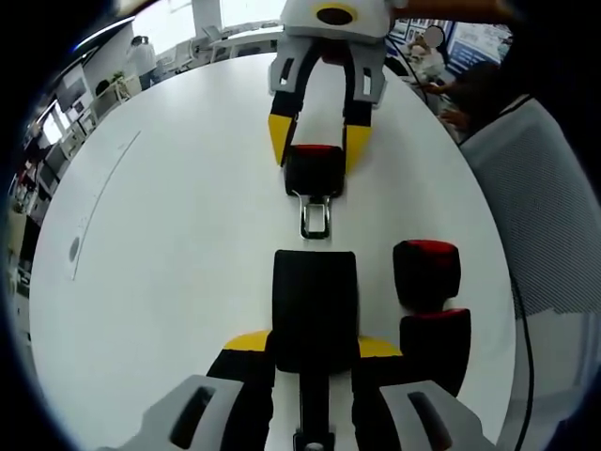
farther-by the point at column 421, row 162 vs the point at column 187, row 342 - 8 centimeters
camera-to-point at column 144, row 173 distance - 18 centimeters
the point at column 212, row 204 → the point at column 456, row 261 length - 22 centimeters
